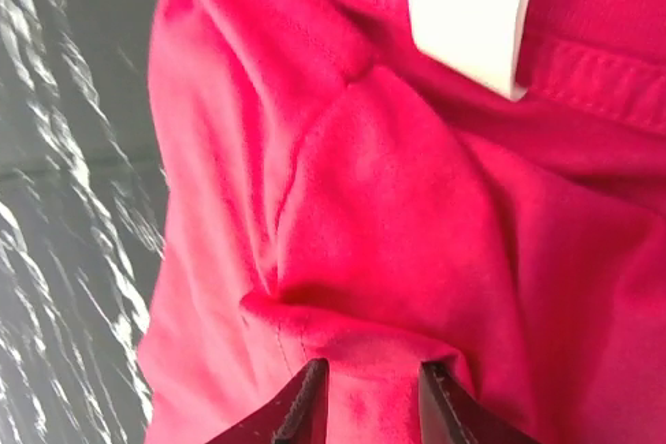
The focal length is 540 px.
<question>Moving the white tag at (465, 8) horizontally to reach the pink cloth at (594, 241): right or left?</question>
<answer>Right.</answer>
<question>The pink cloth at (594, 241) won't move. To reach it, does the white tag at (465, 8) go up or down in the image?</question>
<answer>Down.</answer>
